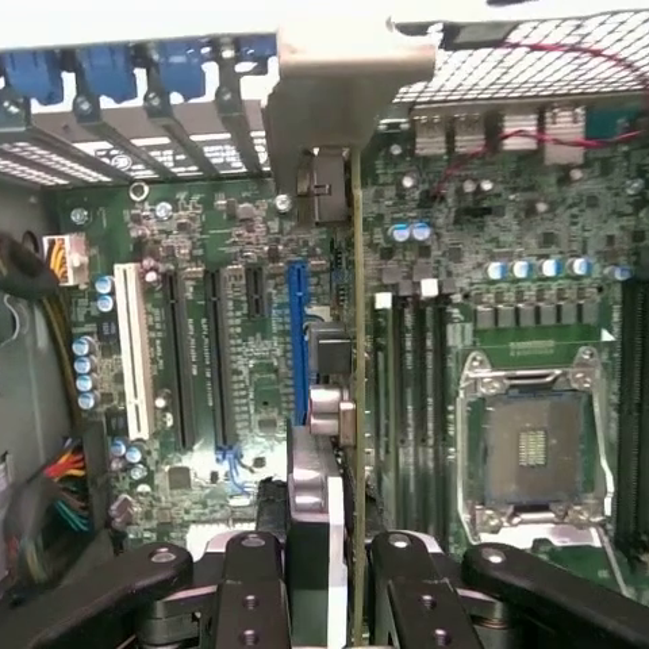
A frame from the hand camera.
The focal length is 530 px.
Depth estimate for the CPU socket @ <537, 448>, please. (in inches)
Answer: Approximately 10.6 in.
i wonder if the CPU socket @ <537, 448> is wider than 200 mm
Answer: No.
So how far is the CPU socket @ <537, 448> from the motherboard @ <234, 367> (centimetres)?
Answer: Approximately 16.0 cm.
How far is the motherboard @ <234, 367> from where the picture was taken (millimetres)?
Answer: Approximately 268 mm.
